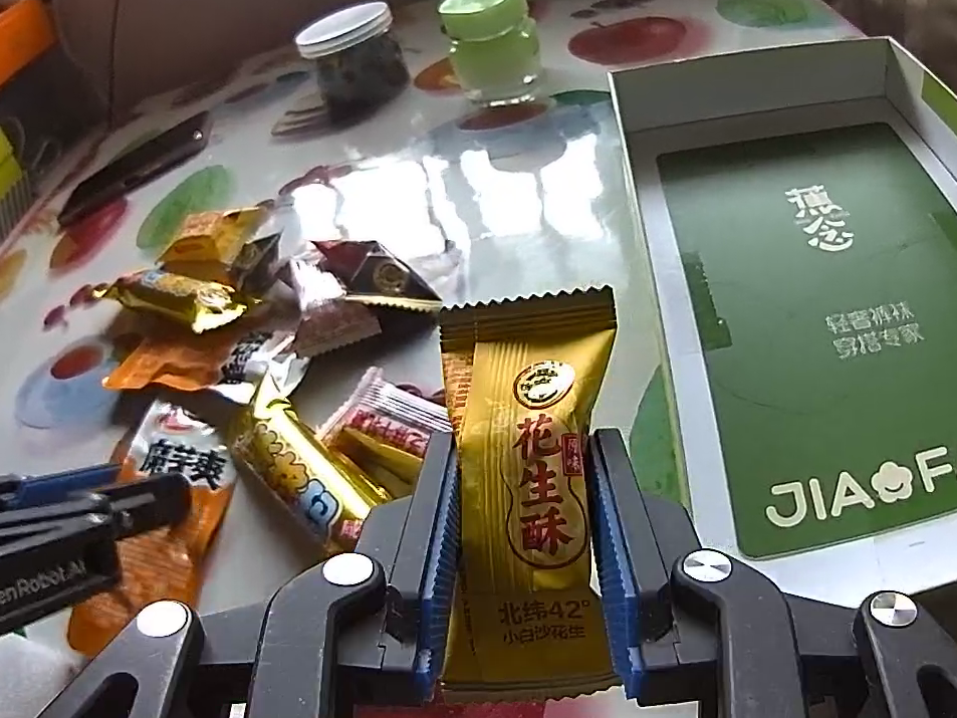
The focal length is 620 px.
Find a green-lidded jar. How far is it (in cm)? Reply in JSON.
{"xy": [489, 29], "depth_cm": 33.5}
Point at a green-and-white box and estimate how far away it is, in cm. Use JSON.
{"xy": [919, 387], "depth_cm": 15.9}
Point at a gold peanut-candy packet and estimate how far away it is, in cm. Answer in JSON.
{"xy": [522, 365], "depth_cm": 11.9}
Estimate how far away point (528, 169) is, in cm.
30.0
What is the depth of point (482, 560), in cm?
9.7
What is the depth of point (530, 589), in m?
0.09
